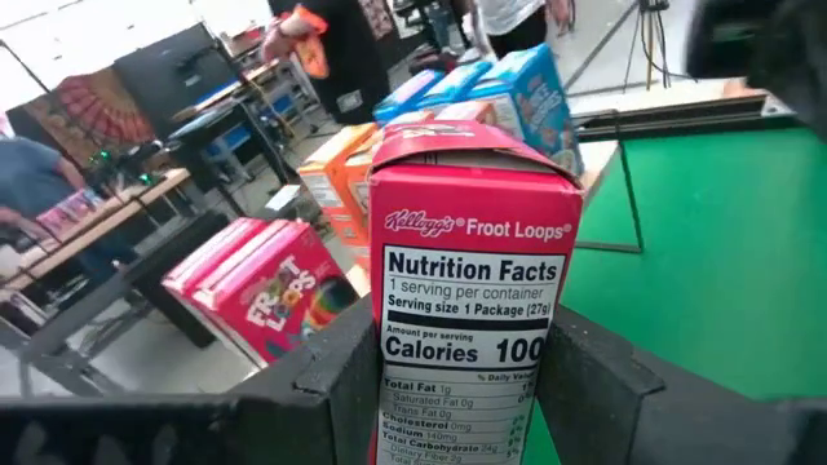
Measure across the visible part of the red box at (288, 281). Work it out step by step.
Real size: about 7.2 cm
Endpoints: (231, 327), (327, 251)
Size in the image = sqrt((327 - 231)^2 + (327 - 251)^2) = 122 px
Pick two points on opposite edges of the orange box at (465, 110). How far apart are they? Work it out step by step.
Real size: about 3.8 cm
Endpoints: (444, 109), (494, 113)
Size in the image = sqrt((494 - 444)^2 + (113 - 109)^2) = 50 px
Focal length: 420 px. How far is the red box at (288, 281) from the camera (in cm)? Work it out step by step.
Depth = focal length * real size / size in the image = 420 * 7.2 / 122 = 24.8 cm
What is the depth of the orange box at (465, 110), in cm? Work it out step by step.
Depth = focal length * real size / size in the image = 420 * 3.8 / 50 = 31.9 cm
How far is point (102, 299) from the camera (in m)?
2.43
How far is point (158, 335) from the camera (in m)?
2.66
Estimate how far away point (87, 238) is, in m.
2.25
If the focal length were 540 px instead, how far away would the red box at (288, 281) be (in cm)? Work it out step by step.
Depth = focal length * real size / size in the image = 540 * 7.2 / 122 = 31.9 cm
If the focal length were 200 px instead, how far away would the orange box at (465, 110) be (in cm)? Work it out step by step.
Depth = focal length * real size / size in the image = 200 * 3.8 / 50 = 15.2 cm
